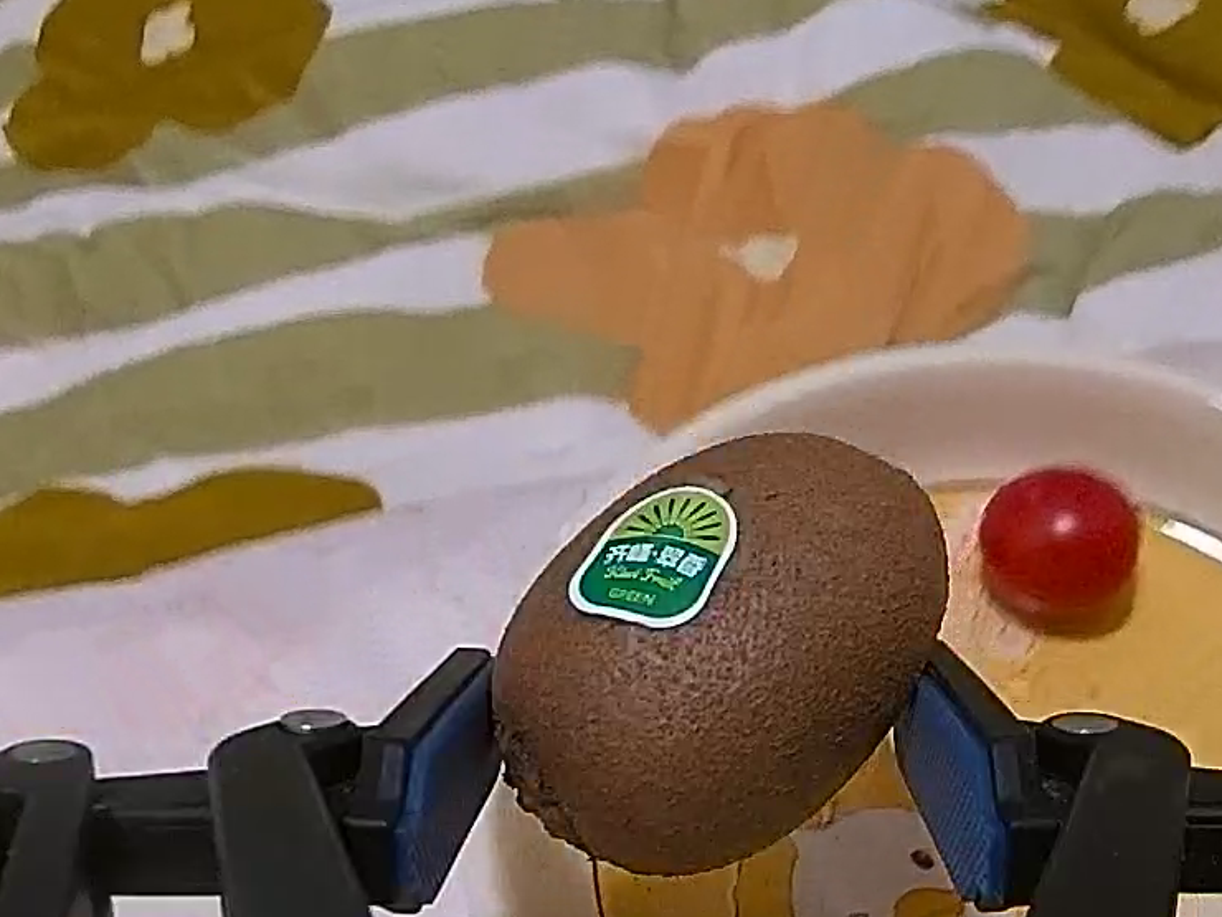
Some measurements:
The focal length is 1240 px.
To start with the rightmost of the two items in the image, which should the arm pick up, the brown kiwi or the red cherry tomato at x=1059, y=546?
the red cherry tomato
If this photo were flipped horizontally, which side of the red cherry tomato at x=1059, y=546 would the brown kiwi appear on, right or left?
right
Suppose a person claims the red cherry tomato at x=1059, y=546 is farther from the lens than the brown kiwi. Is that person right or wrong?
right
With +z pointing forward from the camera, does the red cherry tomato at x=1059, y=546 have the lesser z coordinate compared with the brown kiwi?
no
